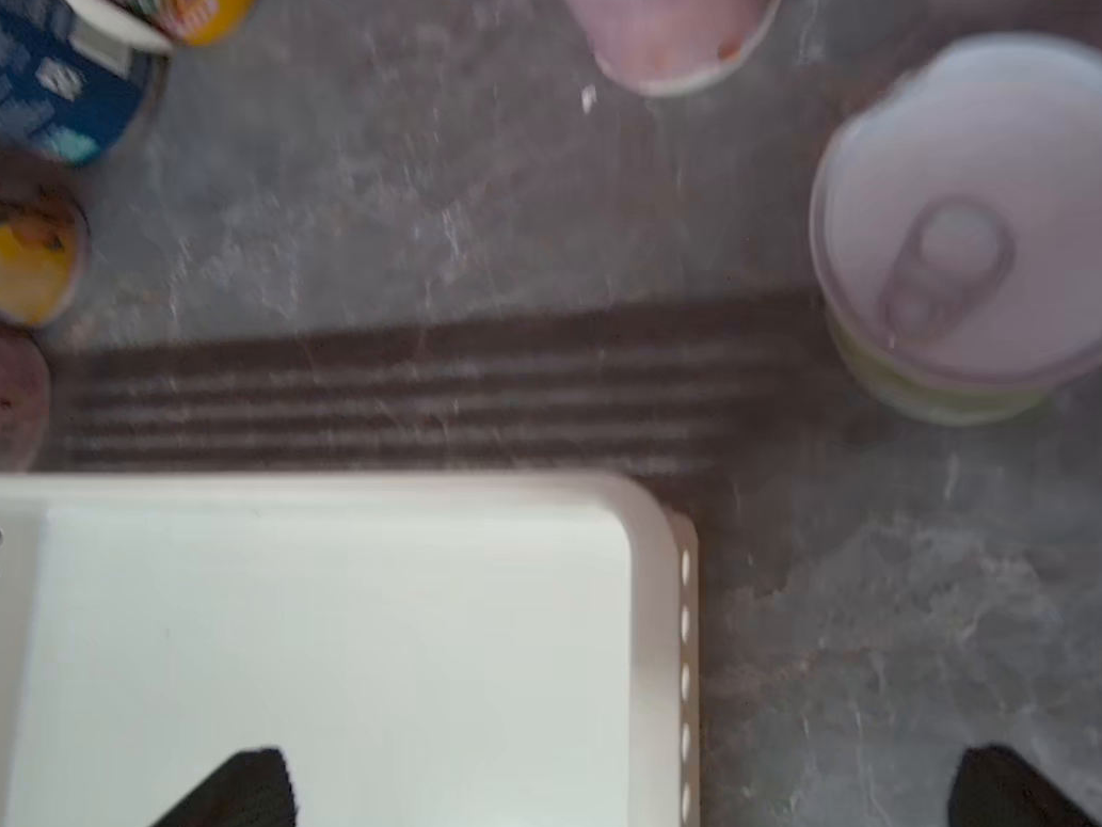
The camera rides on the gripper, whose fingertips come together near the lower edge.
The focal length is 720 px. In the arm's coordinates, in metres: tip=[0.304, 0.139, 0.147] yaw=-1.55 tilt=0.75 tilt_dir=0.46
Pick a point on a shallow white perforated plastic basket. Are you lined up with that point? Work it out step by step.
Shallow white perforated plastic basket: at (34, 645)
Spot straight below the gripper: (772, 654)
Gap right in the picture: about -0.328 m
Gap up in the picture: about -0.016 m
Picture right, in the arm's axes = (cos(yaw), sin(yaw)) = (cos(-1.55), sin(-1.55)) = (0.021, -1.000)
Picture up, in the arm's axes = (-sin(yaw), cos(yaw)) = (1.000, 0.021)
Move = gap right * picture right + gap up * picture up = -0.328 * (0.021, -1.000) + (-0.016) * (1.000, 0.021) = (-0.023, 0.328) m
New position = tip + move = (0.304, 0.139) + (-0.023, 0.328) = (0.281, 0.467) m
Distance to move = sqrt((-0.023)^2 + 0.328^2) = 0.329 m
Lined up (within 0.02 m)? 0.329 >= 0.02, so no
